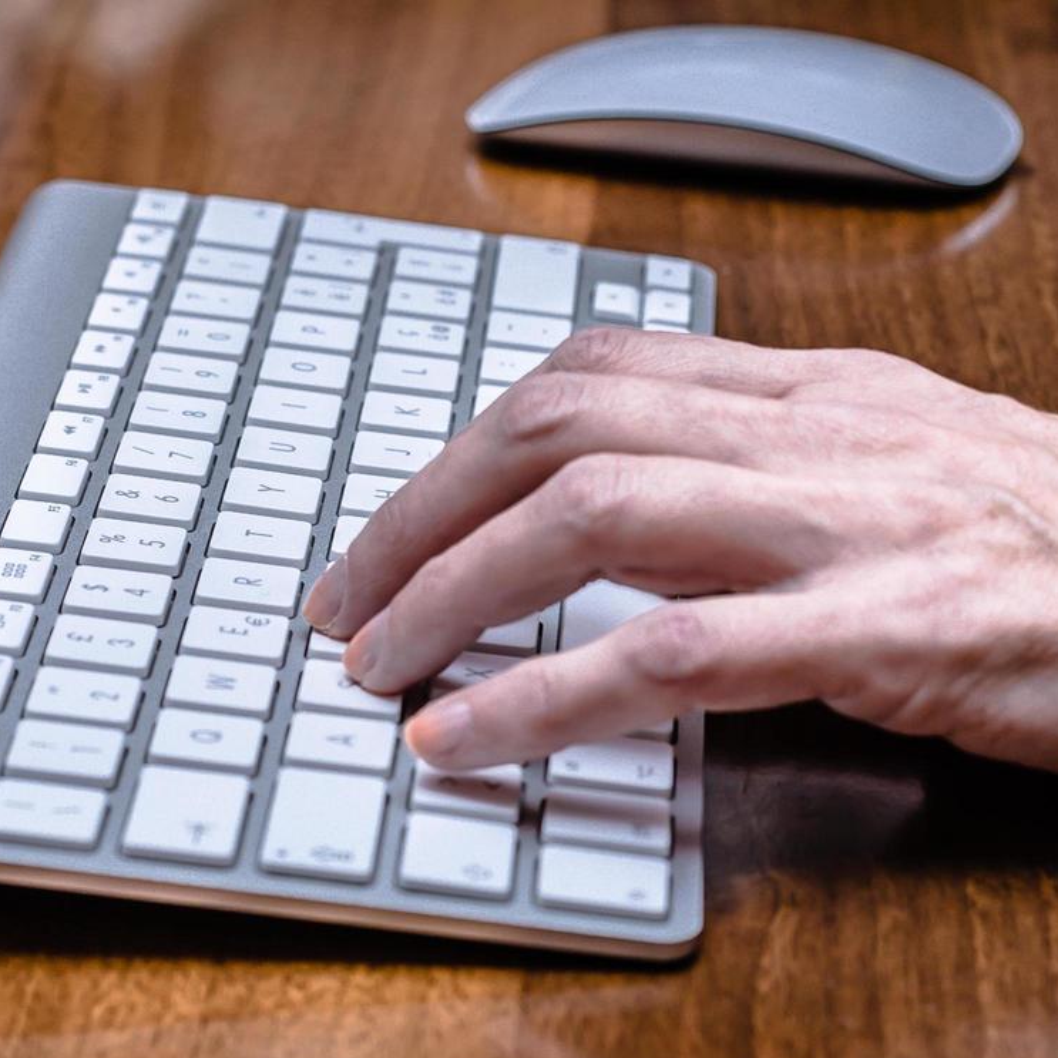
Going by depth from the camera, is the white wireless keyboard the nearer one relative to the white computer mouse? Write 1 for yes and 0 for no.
1

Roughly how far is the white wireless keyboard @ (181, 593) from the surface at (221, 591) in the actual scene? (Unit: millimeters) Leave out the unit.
6

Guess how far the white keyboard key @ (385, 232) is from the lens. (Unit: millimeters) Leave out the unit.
530

